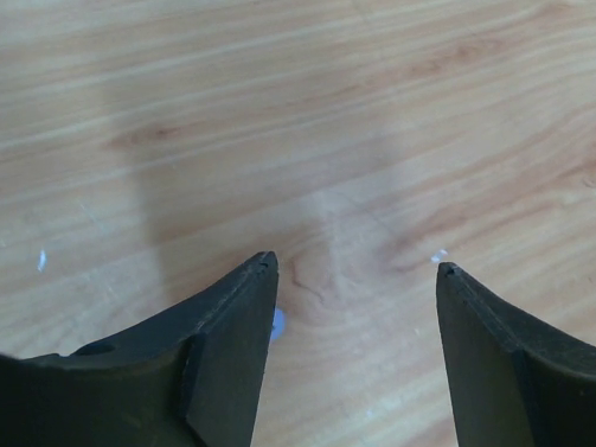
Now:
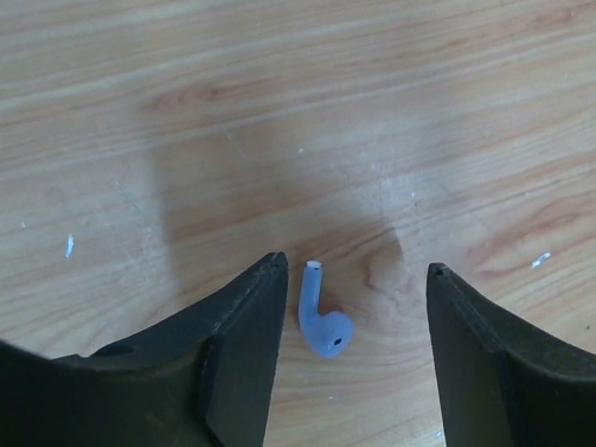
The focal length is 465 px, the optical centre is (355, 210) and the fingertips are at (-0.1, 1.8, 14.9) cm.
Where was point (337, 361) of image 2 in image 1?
[273, 350]
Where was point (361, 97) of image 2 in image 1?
[280, 132]
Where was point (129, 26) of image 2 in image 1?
[91, 85]
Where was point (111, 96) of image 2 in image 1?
[79, 139]
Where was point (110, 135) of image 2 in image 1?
[77, 169]
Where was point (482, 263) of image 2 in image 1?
[390, 261]
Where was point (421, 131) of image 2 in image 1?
[329, 156]
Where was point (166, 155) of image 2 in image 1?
[123, 183]
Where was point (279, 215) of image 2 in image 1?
[218, 227]
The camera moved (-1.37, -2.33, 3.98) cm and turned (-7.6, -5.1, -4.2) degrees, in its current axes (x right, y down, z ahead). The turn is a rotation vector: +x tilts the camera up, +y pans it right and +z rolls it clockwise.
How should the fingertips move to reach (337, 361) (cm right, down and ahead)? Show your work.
In image 1: (273, 350)
Lens distortion: small
With the camera's turn undone = (273, 350) rotated by (7.6, 5.1, 4.2) degrees = (310, 279)
Parallax in y = 279 - 361 = -82 px
Pixels from centre = 279 - 210 = 69 px
Depth = (focal length · move down - pixels from centre · move ahead) / parallax = (465 · (-2.33) - 69 · 3.98) / (-82) = (-1083.45 - 274.62) / (-82) = -1358.07 / (-82) = 16.6 cm
Right of the camera = (x - centre x) · depth / focal length = (337 - 355) · 16.6 / 465 = -0.6 cm
Down from the camera = (y - centre y) · depth / focal length = (361 - 210) · 16.6 / 465 = 5.4 cm
Offset = (right, down, depth) - fingertips = (-0.6, 5.4, 16.6) - (-0.1, 1.8, 14.9) = (-0.5, 3.6, 1.7) cm
Between the fingers? no
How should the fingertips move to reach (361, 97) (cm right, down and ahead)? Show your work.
In image 1: (280, 132)
Lens distortion: small
With the camera's turn undone = (280, 132) rotated by (7.6, 5.1, 4.2) degrees = (329, 64)
Parallax in y = 64 - 97 = -33 px
Pixels from centre = 64 - 210 = -146 px
Depth = (focal length · move down - pixels from centre · move ahead) / parallax = (465 · (-2.33) - (-146) · 3.98) / (-33) = (-1083.45 - (-581.08)) / (-33) = -502.37 / (-33) = 15.2 cm
Right of the camera = (x - centre x) · depth / focal length = (361 - 355) · 15.2 / 465 = 0.2 cm
Down from the camera = (y - centre y) · depth / focal length = (97 - 210) · 15.2 / 465 = -3.7 cm
Offset = (right, down, depth) - fingertips = (0.2, -3.7, 15.2) - (-0.1, 1.8, 14.9) = (0.3, -5.5, 0.3) cm
Between the fingers? no
